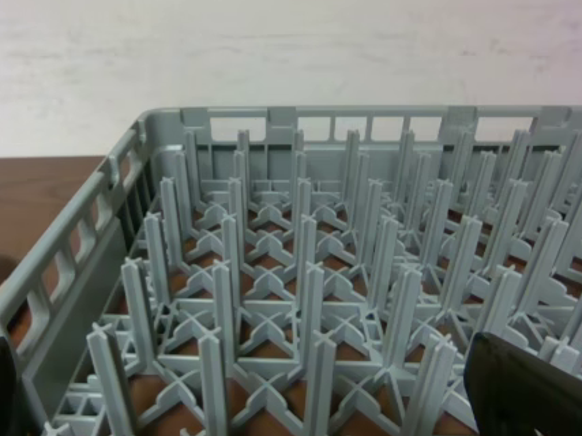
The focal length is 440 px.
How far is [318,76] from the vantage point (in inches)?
21.93

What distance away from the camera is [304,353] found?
0.930 feet

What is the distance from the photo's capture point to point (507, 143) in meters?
0.483

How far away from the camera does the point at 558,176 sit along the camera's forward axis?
0.437m

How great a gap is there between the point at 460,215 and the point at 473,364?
405mm

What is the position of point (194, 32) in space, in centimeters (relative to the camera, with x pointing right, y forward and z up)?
(-11.7, 51.9, 22.4)

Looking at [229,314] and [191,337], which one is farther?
[191,337]

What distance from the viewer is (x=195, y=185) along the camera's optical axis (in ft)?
1.481

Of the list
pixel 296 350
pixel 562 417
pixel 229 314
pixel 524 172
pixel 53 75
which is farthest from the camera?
pixel 53 75

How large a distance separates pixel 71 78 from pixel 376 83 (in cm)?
38.8

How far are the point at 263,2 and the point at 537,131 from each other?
32.4cm

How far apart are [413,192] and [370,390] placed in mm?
209

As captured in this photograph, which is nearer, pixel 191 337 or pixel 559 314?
pixel 191 337

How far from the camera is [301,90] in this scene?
56.5cm

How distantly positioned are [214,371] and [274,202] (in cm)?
27.9

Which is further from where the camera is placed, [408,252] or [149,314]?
[408,252]

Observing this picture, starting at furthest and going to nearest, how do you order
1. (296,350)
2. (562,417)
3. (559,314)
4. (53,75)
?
(53,75), (559,314), (296,350), (562,417)

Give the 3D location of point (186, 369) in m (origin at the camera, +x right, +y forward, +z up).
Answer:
(-0.070, 0.289, -0.101)

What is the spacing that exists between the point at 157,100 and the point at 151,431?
423 millimetres

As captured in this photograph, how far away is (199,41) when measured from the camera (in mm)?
526

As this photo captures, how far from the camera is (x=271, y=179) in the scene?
49.9cm

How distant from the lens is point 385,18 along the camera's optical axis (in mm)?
526

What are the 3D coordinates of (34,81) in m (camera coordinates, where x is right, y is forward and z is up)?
(-0.331, 0.533, 0.177)
